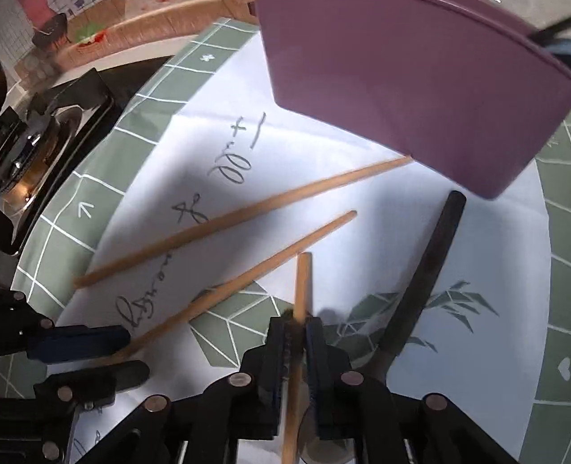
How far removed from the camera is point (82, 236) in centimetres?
16.0

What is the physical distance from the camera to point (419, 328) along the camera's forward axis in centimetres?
11.8

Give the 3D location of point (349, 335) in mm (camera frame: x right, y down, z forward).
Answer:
(30, 49, 121)

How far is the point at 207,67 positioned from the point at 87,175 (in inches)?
6.02

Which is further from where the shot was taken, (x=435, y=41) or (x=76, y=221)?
(x=76, y=221)

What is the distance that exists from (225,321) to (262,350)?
1.59 inches

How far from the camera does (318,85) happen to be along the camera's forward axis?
15.6 centimetres

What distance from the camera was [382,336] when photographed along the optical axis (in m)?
0.117

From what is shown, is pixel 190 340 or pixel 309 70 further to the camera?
pixel 309 70

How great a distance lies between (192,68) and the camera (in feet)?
0.759

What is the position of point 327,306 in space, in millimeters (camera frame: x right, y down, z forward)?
(20, 36, 129)

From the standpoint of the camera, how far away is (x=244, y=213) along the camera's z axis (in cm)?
15.7

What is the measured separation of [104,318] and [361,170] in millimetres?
180

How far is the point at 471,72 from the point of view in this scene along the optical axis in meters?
0.089

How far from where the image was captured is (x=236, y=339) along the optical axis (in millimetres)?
127

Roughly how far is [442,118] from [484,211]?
6.5 cm

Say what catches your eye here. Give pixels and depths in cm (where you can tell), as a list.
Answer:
- metal stove burner [23,152]
- black-handled spoon [425,273]: 12.7 cm

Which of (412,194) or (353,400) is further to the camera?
(412,194)
